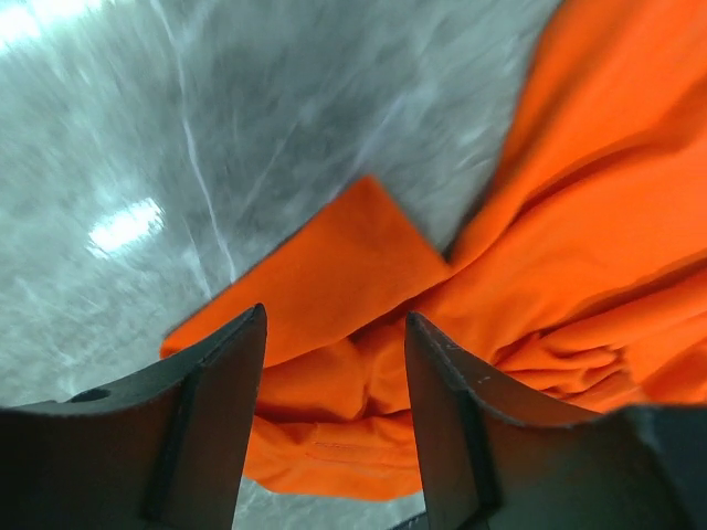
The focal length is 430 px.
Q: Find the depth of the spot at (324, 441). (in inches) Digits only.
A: 7.7
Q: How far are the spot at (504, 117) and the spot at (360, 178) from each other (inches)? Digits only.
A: 2.6
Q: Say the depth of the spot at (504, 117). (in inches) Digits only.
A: 7.0
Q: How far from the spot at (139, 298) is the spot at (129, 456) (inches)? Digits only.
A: 4.9
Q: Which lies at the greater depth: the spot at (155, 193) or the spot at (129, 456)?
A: spot at (155, 193)
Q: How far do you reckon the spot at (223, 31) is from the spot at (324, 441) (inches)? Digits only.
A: 6.6
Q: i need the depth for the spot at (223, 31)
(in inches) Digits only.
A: 5.2
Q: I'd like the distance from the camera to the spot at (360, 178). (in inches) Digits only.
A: 6.8
